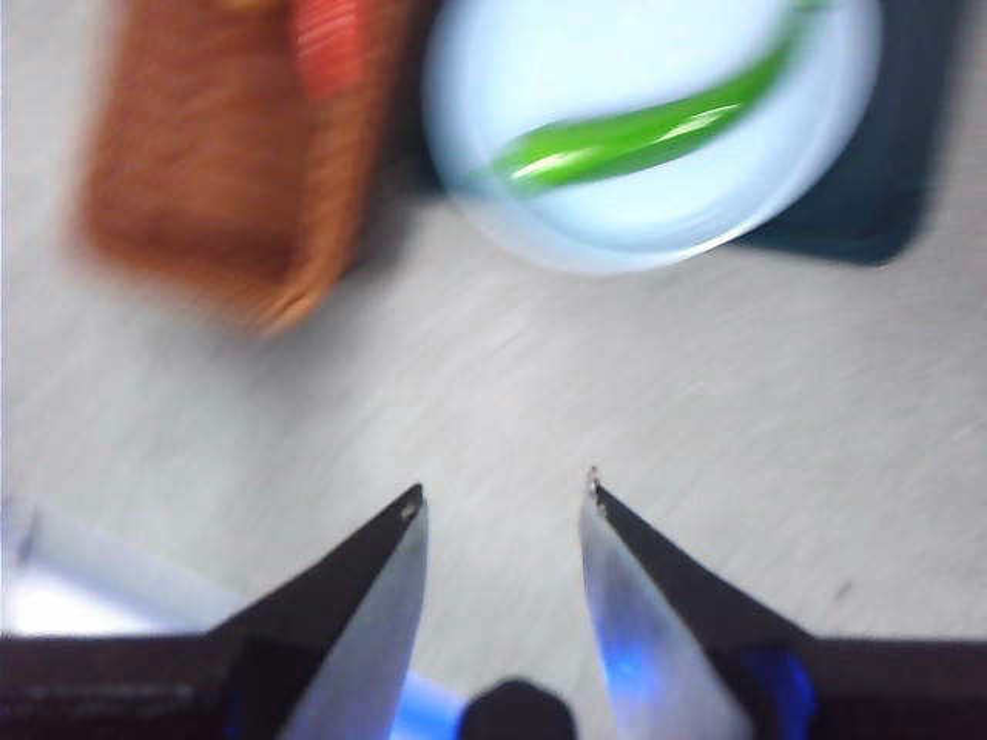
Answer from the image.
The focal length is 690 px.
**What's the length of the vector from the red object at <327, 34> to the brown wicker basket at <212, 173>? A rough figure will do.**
0.14 meters

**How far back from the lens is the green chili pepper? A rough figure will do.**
0.34 meters

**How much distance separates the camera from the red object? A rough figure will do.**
0.37 meters

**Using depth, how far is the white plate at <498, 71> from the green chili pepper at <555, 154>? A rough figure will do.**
0.07 meters

